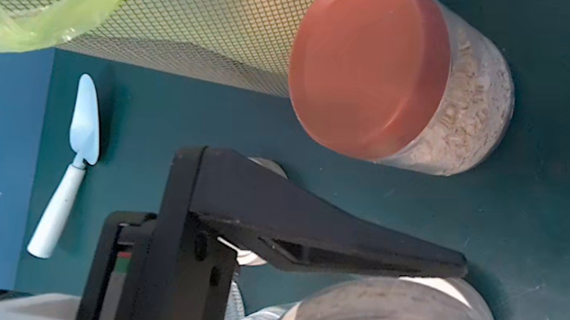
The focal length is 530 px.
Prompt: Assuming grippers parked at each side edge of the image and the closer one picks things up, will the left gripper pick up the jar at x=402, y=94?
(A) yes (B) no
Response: B

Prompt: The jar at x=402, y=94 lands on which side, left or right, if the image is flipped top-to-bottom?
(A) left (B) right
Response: B

